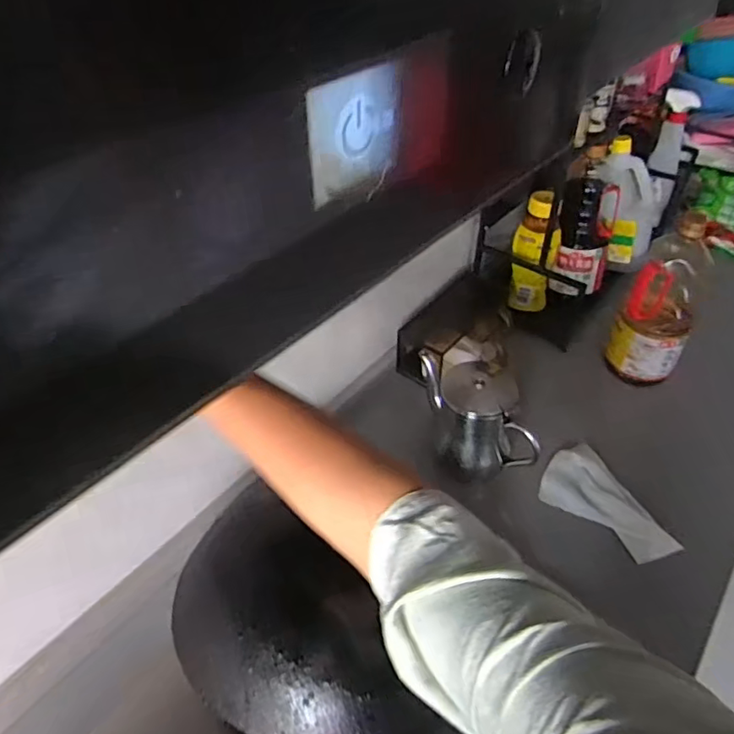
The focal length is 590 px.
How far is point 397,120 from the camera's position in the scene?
12.4 centimetres

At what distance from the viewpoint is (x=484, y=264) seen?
1.022 m

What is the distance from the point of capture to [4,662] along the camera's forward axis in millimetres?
624

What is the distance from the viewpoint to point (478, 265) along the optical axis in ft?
3.356

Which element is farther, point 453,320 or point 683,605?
point 453,320

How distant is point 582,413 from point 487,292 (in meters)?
0.782

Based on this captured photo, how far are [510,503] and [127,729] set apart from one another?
21.26 inches

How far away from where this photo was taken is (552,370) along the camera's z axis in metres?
1.619

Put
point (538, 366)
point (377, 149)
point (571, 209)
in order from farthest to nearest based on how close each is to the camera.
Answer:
point (538, 366) > point (571, 209) > point (377, 149)

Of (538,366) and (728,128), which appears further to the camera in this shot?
(538,366)

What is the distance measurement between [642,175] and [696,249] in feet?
1.084

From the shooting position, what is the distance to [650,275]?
869mm

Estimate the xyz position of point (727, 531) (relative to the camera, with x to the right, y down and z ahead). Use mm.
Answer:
(952, 433, 1522)

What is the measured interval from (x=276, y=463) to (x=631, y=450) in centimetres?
136.7

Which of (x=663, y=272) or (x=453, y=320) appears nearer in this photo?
(x=663, y=272)

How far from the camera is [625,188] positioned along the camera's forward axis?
1094mm

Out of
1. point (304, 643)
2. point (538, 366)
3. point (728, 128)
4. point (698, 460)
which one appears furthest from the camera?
point (538, 366)

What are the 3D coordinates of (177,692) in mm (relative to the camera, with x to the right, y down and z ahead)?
(-200, 344, 642)

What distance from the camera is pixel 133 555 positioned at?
0.680m

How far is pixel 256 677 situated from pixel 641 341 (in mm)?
715

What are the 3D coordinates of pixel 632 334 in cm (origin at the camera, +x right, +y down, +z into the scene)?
(41.8, -5.2, 90.4)

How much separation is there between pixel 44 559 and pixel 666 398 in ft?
4.449

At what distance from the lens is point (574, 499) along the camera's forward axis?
816 mm
